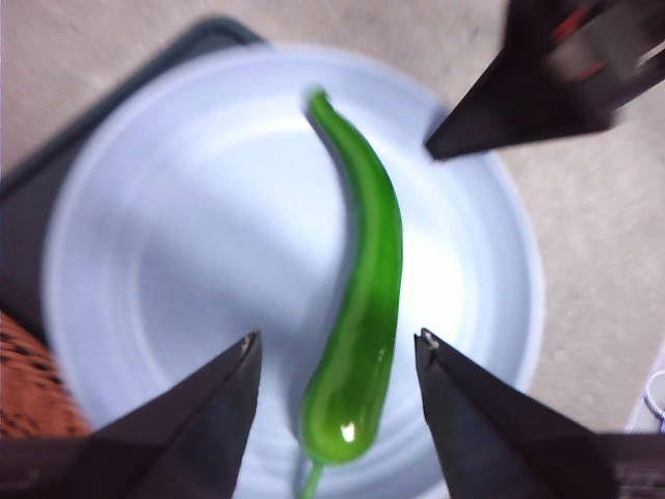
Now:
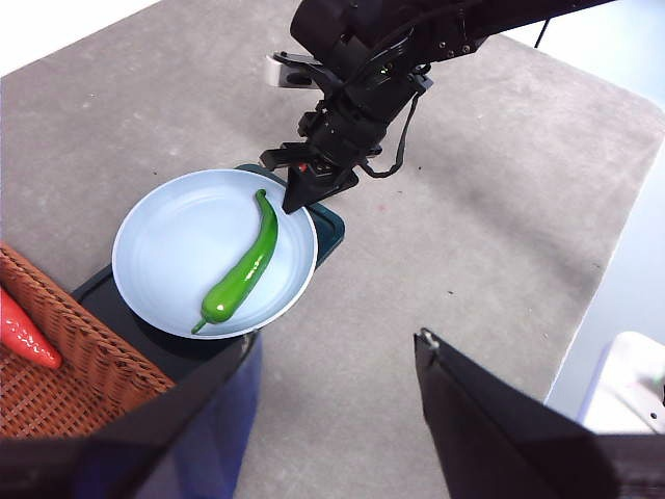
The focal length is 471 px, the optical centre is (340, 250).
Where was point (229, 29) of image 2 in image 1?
out of view
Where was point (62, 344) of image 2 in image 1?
out of view
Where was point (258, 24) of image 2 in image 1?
out of view
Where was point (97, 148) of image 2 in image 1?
out of view
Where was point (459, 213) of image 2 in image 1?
hidden
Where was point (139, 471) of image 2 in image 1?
on the gripper
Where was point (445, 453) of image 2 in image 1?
on the gripper
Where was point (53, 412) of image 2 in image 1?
out of view
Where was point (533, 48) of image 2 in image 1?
out of view
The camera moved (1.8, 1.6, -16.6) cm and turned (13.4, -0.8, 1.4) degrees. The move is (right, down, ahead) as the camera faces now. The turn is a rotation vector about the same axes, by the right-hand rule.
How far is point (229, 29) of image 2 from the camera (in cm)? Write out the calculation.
Same point in image 1: out of view, so can't triangulate
Depth: about 75.8 cm
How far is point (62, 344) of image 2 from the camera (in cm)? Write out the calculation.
Same point in image 1: out of view, so can't triangulate
Depth: about 40.9 cm
